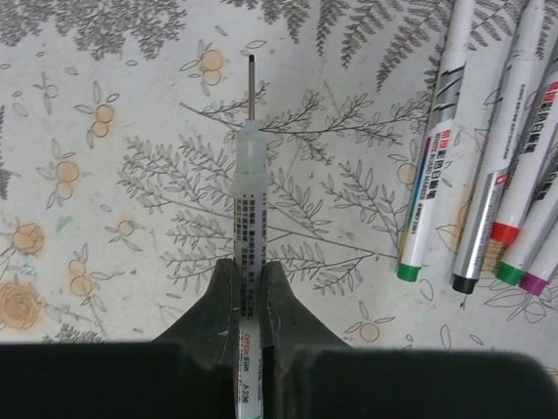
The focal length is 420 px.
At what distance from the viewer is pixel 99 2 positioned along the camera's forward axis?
0.204 metres

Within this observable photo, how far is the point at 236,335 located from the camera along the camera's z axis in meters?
0.085

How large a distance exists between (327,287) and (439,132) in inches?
3.39

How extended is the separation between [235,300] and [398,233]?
0.379ft

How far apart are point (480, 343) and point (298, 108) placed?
138 mm

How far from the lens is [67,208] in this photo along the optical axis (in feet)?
0.709

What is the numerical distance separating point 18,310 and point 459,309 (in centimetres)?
23.1

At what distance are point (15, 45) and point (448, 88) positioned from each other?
212 millimetres

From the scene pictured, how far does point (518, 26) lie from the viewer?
184 millimetres

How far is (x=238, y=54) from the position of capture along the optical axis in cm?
19.9

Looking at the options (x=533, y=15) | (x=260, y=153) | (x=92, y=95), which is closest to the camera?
(x=260, y=153)

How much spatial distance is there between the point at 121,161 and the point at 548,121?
19.3 centimetres

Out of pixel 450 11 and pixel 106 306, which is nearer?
pixel 450 11

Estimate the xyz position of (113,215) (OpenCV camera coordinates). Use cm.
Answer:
(-8.6, 0.3, 21.4)

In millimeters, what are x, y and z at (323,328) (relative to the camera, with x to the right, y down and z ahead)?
(9, 25, 88)

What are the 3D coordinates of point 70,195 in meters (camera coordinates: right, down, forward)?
(-0.109, -0.007, 0.215)

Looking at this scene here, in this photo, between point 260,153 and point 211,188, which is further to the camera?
point 211,188

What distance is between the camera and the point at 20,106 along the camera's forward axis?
214 mm

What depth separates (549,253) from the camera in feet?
0.598

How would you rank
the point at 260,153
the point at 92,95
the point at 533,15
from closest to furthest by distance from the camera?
the point at 260,153 < the point at 533,15 < the point at 92,95

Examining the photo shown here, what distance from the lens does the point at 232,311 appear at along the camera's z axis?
9.7 centimetres

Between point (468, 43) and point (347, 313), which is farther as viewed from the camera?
point (347, 313)

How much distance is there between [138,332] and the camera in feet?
0.715
